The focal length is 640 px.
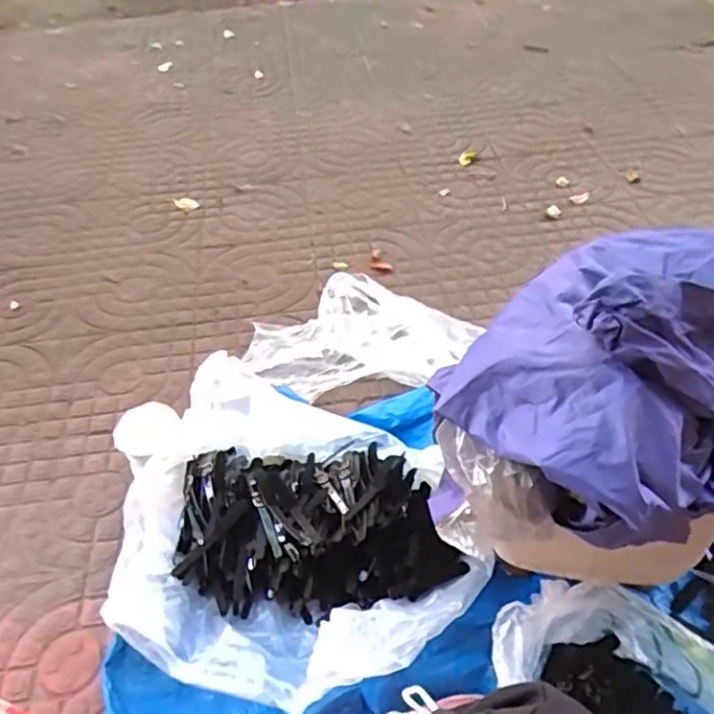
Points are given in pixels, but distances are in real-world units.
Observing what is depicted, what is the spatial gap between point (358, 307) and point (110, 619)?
0.699m

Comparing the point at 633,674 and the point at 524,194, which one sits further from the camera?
the point at 524,194

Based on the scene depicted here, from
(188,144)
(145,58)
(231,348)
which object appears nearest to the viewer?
(231,348)

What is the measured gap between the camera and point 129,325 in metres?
1.267

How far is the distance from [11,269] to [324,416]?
2.752ft

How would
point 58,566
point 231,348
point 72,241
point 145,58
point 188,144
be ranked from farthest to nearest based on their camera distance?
point 145,58 > point 188,144 > point 72,241 > point 231,348 > point 58,566

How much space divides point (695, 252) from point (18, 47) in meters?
2.196

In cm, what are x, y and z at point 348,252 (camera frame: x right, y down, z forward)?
(-1.9, -22.8, 139.7)

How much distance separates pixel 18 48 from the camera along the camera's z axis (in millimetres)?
2082

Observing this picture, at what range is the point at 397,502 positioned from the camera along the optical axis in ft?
2.771

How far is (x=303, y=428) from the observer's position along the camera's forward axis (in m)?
0.978

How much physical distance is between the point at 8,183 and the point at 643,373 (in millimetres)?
1569

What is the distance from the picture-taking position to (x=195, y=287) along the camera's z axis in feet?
4.404

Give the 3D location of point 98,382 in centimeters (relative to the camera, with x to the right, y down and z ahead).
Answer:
(-46.3, 4.7, 114.6)

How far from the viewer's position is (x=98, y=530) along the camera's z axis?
95.1 centimetres

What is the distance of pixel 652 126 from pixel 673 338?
1478 millimetres

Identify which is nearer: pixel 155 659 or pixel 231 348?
pixel 155 659

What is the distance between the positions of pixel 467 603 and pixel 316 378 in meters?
0.477

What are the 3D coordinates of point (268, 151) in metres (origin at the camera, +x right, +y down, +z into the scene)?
(-0.236, -0.548, 1.720)

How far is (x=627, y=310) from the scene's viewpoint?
57.2 centimetres

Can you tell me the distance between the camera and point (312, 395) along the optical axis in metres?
1.098

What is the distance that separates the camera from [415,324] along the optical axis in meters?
1.153

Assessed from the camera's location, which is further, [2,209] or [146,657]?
[2,209]
